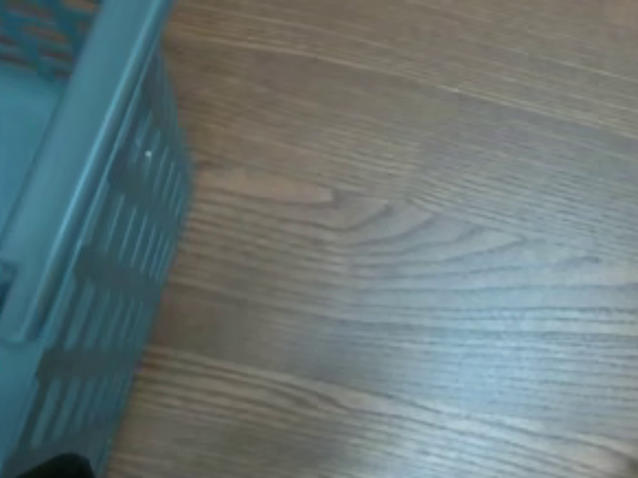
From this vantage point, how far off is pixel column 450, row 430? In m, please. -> It's about 0.447 m away.
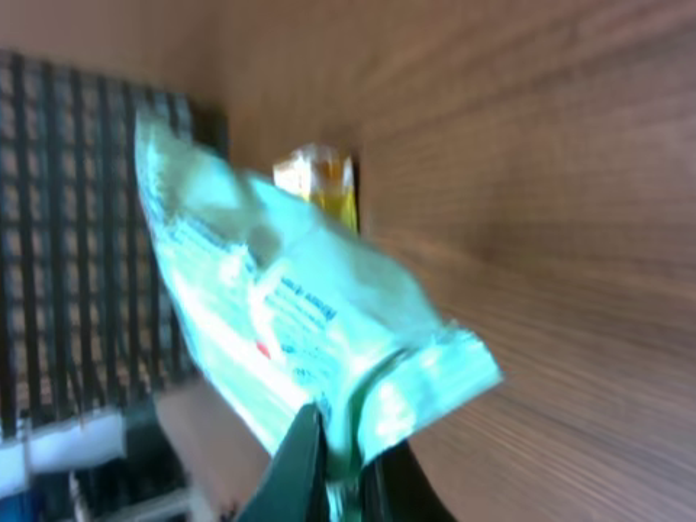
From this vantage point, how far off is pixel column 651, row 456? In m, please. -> It's about 0.188 m away.
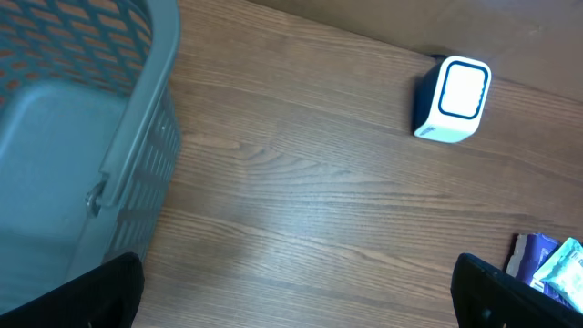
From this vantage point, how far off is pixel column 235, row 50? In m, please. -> It's about 0.497 m away.
